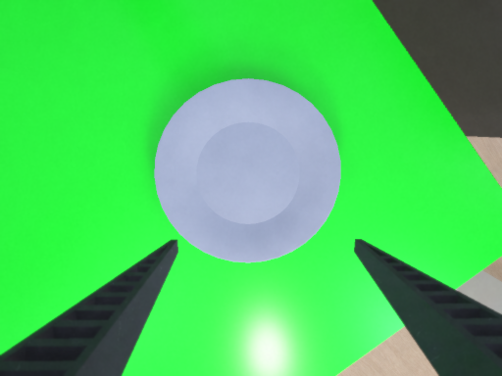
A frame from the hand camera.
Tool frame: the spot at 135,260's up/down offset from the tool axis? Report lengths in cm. Down by 14.5 cm.
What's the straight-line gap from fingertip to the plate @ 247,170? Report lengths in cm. Roughly 26.4 cm.
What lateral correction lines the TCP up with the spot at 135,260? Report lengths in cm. Left by 19.0 cm.
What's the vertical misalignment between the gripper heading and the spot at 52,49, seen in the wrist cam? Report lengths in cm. Up by 16.6 cm.
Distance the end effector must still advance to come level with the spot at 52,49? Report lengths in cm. Roughly 26.5 cm.
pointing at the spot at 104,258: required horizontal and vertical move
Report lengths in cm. Left by 23.9 cm, then down by 14.1 cm.
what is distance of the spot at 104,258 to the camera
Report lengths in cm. Roughly 44.9 cm.
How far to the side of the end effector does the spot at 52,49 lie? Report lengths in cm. Left by 27.5 cm.
